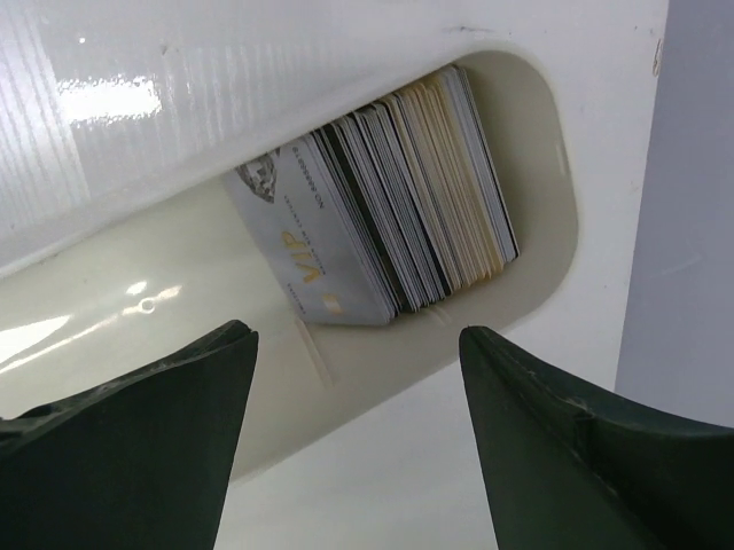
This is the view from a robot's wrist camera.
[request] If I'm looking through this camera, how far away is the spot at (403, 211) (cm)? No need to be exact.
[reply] 18 cm
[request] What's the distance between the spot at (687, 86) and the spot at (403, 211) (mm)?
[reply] 220 mm
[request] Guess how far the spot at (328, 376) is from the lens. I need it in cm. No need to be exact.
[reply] 18 cm
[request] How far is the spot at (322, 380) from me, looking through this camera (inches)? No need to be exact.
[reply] 7 in
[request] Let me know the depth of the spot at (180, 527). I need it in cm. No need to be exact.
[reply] 9 cm
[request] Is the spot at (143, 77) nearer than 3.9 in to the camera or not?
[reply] No
